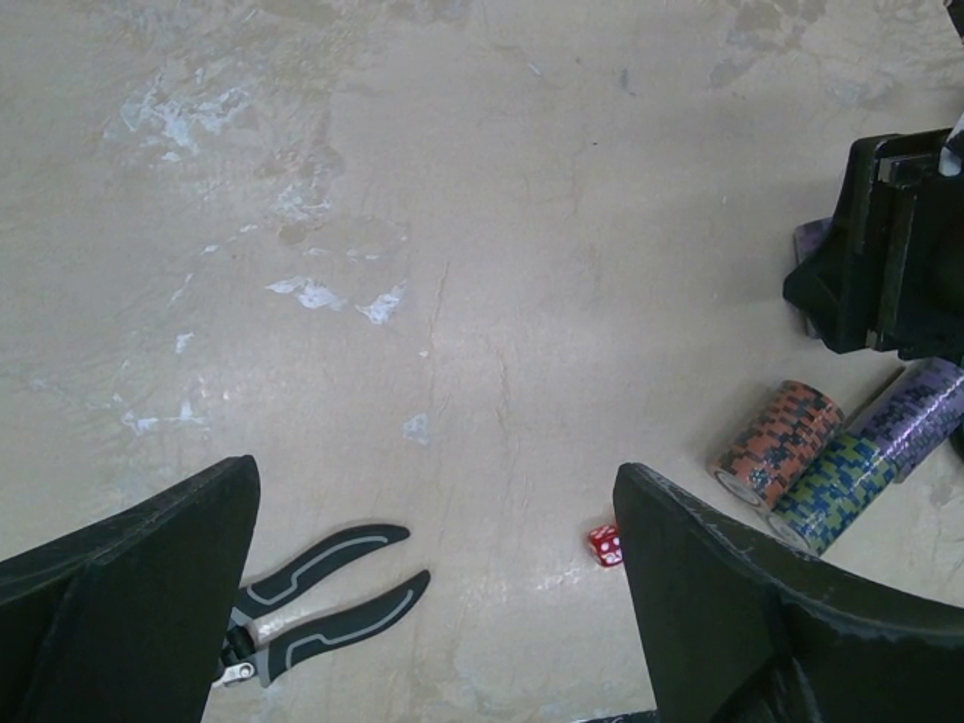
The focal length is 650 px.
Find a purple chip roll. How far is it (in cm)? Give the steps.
Position in the image: (922, 407)
Opposite edges: (890, 384), (945, 440)
Span in the image = √((945 - 890)² + (440 - 384)²) = 78 px
Physical span ≈ 4.2 cm
Distance = focal length · physical span / span in the image = 650 · 4.2 / 78 = 35.0 cm
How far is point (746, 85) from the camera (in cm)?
38.6
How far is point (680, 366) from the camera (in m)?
0.38
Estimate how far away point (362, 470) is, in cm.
35.9
